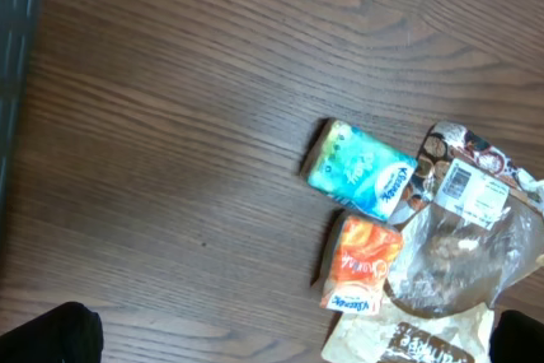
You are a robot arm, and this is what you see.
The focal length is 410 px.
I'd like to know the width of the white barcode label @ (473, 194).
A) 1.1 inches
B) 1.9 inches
B
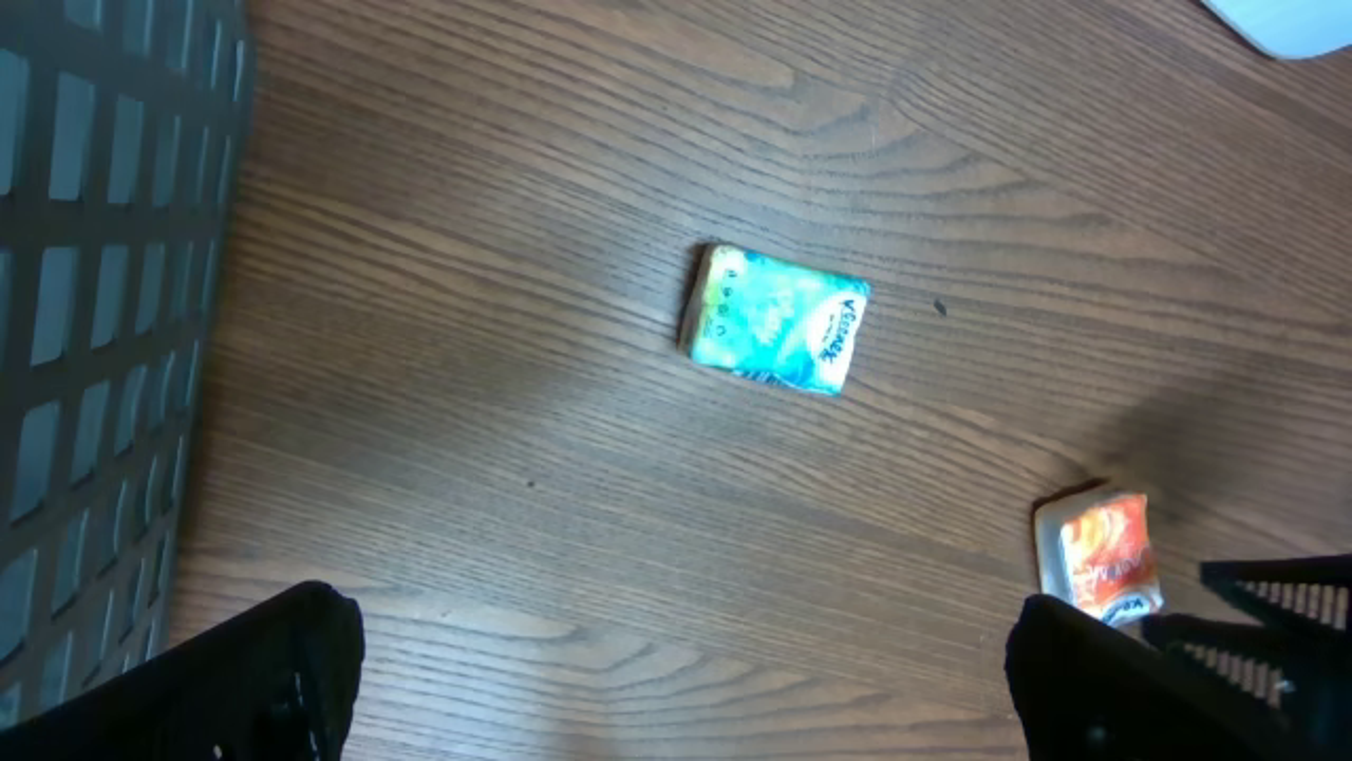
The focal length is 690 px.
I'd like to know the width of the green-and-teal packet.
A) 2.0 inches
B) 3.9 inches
A
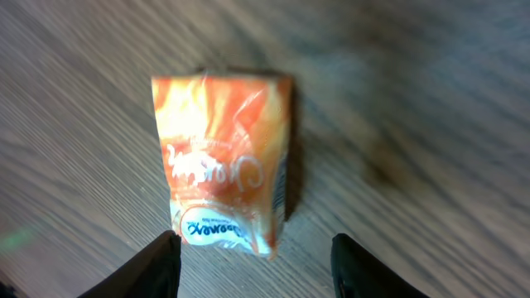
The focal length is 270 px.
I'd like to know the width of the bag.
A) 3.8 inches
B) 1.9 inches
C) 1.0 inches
B
